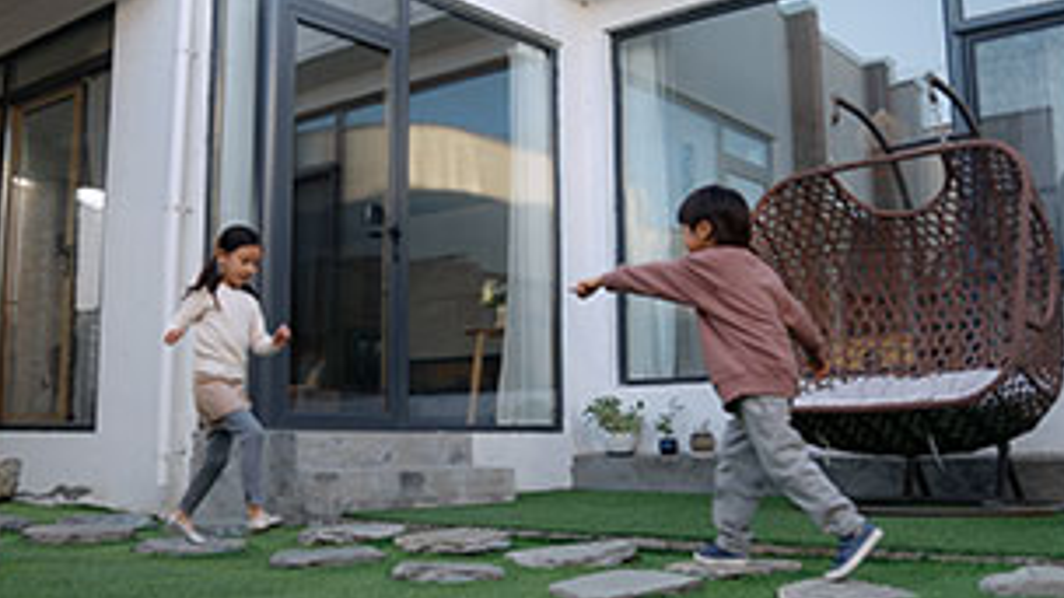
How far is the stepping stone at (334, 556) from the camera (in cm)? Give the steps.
Edge pixels: (269, 559), (386, 555)
Real size ≈ 35.7 cm
Size in the image = √((386 − 269)² + (559 − 555)²) = 117 px
Focal length ≈ 1150 px
Depth = focal length × real size ÷ size in the image = 1150 × 35.7 ÷ 117 = 350.9 cm
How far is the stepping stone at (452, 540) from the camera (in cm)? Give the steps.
Edge pixels: (393, 541), (512, 541)
Real size ≈ 39.0 cm
Size in the image = 512 − 393 = 119 px
Depth = focal length × real size ÷ size in the image = 1150 × 39.0 ÷ 119 = 376.9 cm
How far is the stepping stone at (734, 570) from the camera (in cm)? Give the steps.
Edge pixels: (669, 570), (802, 565)
Real size ≈ 36.4 cm
Size in the image = √((802 − 669)² + (570 − 565)²) = 133 px
Depth = focal length × real size ÷ size in the image = 1150 × 36.4 ÷ 133 = 314.7 cm
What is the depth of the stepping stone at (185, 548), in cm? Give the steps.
Edge pixels: (135, 547), (247, 548)
Real size ≈ 37.9 cm
Size in the image = √((247 − 135)² + (548 − 547)²) = 112 px
Depth = focal length × real size ÷ size in the image = 1150 × 37.9 ÷ 112 = 389.2 cm
